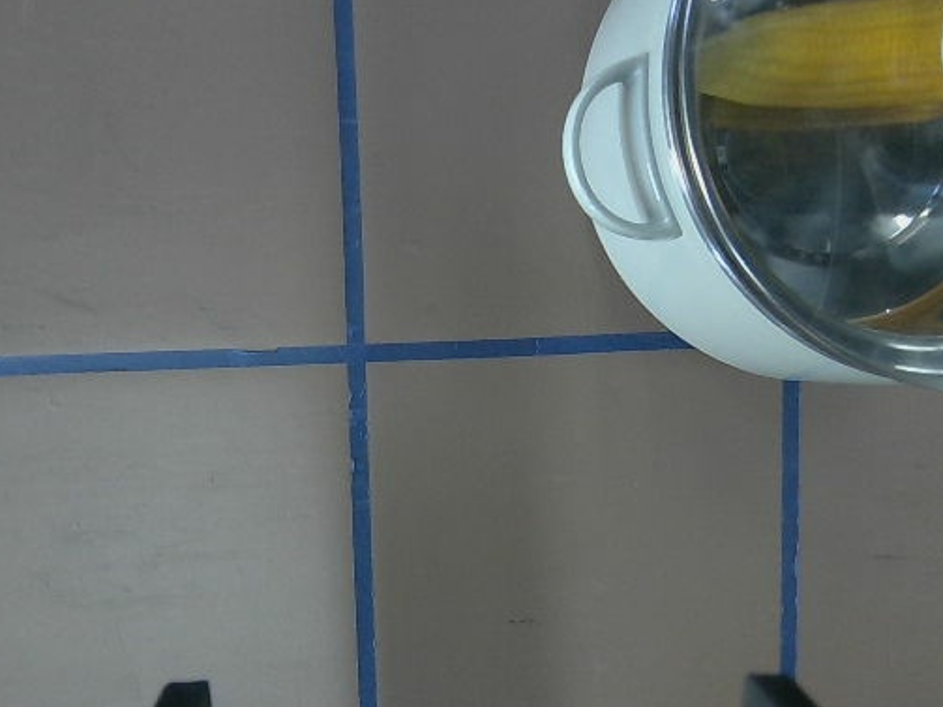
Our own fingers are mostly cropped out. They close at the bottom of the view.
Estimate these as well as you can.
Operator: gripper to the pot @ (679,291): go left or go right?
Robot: right
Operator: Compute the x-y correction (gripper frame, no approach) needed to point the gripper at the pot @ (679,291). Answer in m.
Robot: 0.107 m right / 0.075 m up
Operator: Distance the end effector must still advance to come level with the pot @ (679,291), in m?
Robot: approx. 0.222 m
